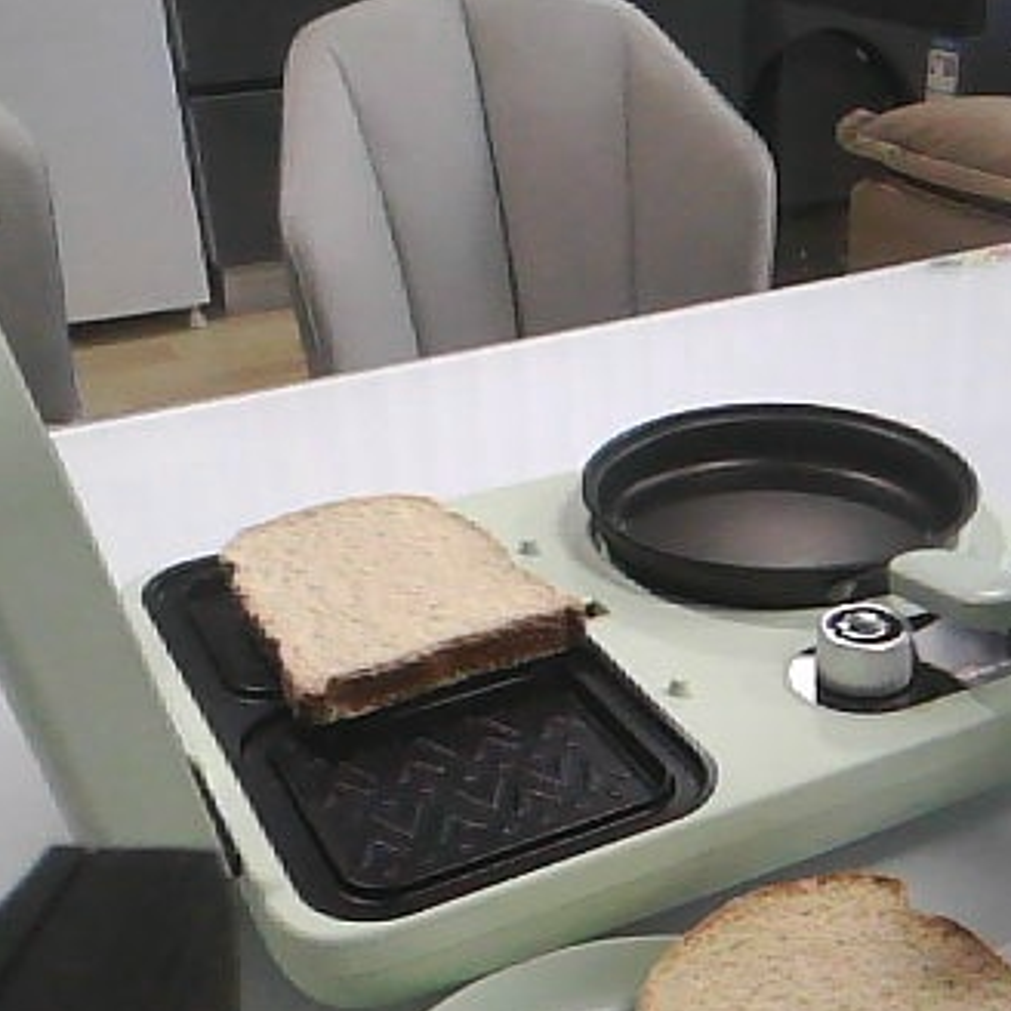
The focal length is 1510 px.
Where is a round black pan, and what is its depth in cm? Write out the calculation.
Position in the image: (762, 500)
Edge pixels: (587, 505), (975, 505)
Apparent size = 975 - 587 = 388 px
Physical size ≈ 15.7 cm
Distance = focal length × physical size / apparent size = 1510 × 15.7 / 388 = 61.1 cm
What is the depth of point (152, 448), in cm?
86.6
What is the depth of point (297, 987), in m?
0.479
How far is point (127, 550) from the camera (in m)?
0.754
